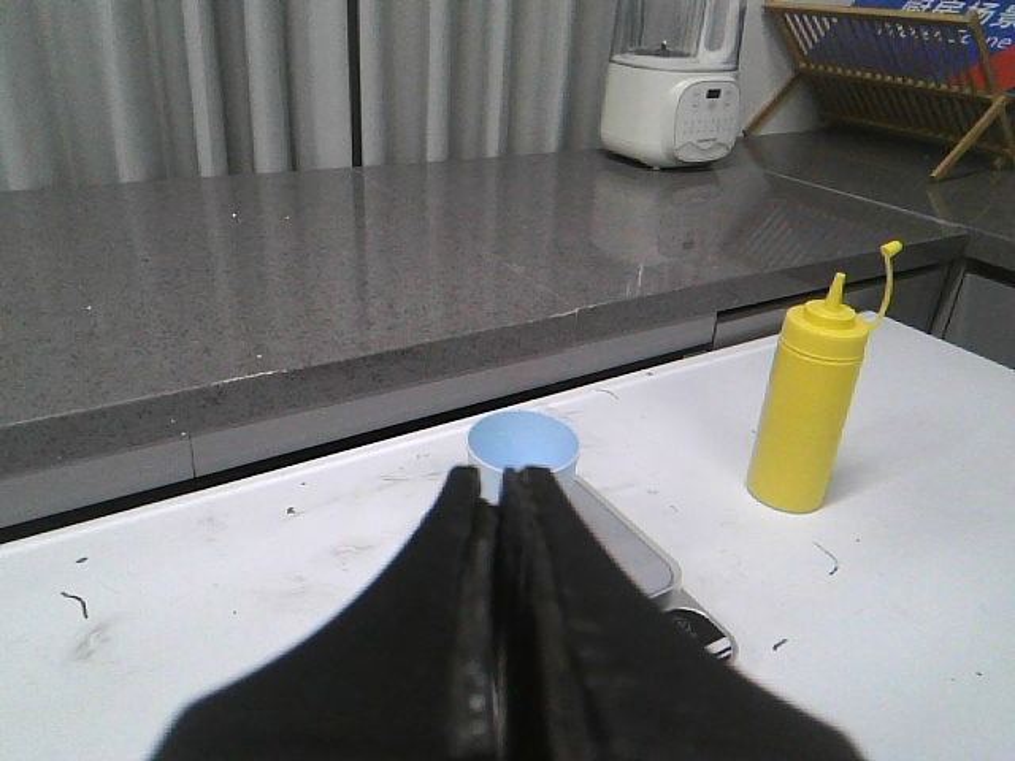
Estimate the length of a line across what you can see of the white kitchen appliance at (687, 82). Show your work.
Real span ≈ 21.9 cm
Edges: (606, 79), (736, 85)
Apparent span = sqrt((736 - 606)^2 + (85 - 79)^2) = 130 px
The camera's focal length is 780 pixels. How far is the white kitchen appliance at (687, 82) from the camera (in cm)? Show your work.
Depth = focal length * real span / apparent span = 780 * 21.9 / 130 = 131.4 cm
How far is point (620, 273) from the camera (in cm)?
88.2
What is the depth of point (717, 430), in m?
0.767
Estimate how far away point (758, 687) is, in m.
0.065
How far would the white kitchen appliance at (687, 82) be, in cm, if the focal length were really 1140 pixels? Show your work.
Depth = focal length * real span / apparent span = 1140 * 21.9 / 130 = 192.0 cm
